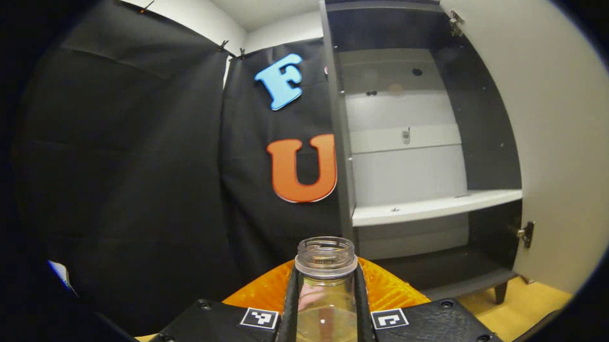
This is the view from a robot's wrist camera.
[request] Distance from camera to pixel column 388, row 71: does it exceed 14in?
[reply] Yep
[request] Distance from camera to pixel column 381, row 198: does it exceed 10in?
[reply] Yep
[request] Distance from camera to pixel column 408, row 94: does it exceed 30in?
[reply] Nope
